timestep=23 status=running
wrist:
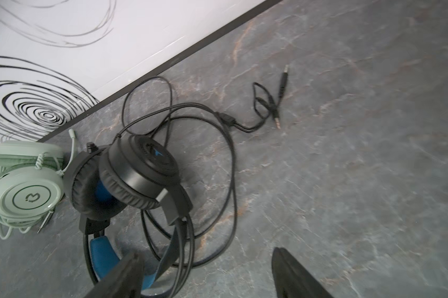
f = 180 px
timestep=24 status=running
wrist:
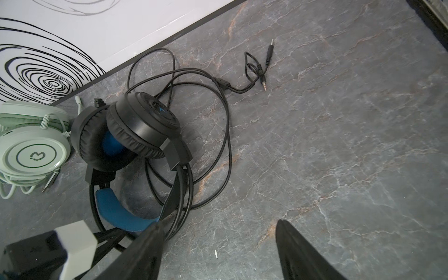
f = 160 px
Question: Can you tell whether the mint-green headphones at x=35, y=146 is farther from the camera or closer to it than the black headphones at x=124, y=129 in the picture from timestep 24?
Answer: farther

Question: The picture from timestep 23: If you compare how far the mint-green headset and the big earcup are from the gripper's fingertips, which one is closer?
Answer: big earcup

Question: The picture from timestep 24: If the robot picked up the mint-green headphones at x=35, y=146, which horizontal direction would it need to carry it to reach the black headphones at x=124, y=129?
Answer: right

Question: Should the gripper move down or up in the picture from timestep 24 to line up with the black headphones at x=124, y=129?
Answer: up

